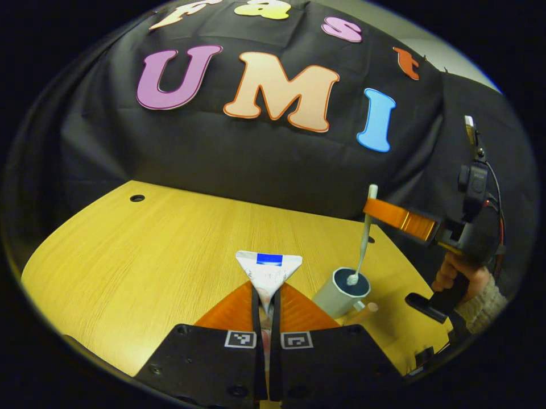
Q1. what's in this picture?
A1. A fisheye wrist view of a light wooden table against a black backdrop with colorful letters, with a gripper in front, a cup, and a person's hand holding a second gripper-like device on the right.

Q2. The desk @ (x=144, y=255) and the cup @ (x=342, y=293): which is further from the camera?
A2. The desk sits farther back.

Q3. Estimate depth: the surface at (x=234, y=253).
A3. The depth is 15.6 inches.

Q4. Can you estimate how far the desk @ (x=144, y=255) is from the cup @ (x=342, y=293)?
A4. My estimate is 14.9 inches.

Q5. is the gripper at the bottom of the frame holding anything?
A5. Yes, it looks to have a white, roughly triangular item with a blue patch between its fingertips.

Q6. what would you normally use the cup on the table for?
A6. It's normally used for holding drinks.

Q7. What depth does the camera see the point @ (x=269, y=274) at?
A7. Estimated at 5.0 inches.

